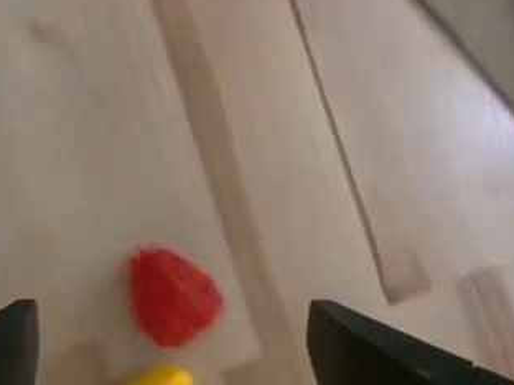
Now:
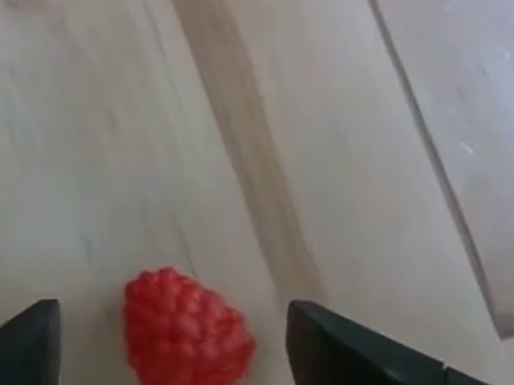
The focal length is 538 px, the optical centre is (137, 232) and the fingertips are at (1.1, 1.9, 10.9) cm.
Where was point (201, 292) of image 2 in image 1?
[185, 263]
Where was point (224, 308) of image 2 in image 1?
[202, 275]
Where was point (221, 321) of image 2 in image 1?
[200, 285]
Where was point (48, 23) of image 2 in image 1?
[68, 57]
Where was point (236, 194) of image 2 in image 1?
[208, 193]
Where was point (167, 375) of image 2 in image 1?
[158, 323]
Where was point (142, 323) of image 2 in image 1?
[139, 284]
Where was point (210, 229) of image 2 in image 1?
[188, 217]
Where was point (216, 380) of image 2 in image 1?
[195, 327]
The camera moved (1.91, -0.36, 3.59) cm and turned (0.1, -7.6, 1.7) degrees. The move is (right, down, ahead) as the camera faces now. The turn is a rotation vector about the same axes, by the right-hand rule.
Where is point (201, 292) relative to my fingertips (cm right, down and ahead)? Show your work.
Same point in image 1: (185, 263)
Lens distortion: small
Without the rotation = (185, 263) rotated by (-0.1, 7.6, -1.7) degrees = (259, 262)
Shift in x = 259 - 201 = 58 px
Pixels from centre = 259 - 137 = 122 px
Depth = (focal length * move right - pixels from centre * move ahead) / shift = (538 * 1.91 - 122 * 3.59) / 58 = (1027.58 - 437.98) / 58 = 589.6 / 58 = 10.2 cm
Right of the camera = (x - centre x) * depth / focal length = (201 - 137) * 10.2 / 538 = 1.2 cm
Down from the camera = (y - centre y) * depth / focal length = (292 - 232) * 10.2 / 538 = 1.1 cm
From the fingertips = (right, down, depth) - fingertips = (1.2, 1.1, 10.2) - (1.1, 1.9, 10.9) = (0.1, -0.8, -0.7) cm
Between the fingers? yes
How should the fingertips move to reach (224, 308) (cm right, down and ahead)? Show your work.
Same point in image 1: (202, 275)
Lens distortion: small
Without the rotation = (202, 275) rotated by (-0.1, 7.6, -1.7) degrees = (277, 274)
Shift in x = 277 - 224 = 53 px
Pixels from centre = 277 - 137 = 140 px
Depth = (focal length * move right - pixels from centre * move ahead) / shift = (538 * 1.91 - 140 * 3.59) / 53 = (1027.58 - 502.6) / 53 = 524.98 / 53 = 9.9 cm
Right of the camera = (x - centre x) * depth / focal length = (224 - 137) * 9.9 / 538 = 1.6 cm
Down from the camera = (y - centre y) * depth / focal length = (308 - 232) * 9.9 / 538 = 1.4 cm
From the fingertips = (right, down, depth) - fingertips = (1.6, 1.4, 9.9) - (1.1, 1.9, 10.9) = (0.5, -0.5, -1.0) cm
Between the fingers? yes
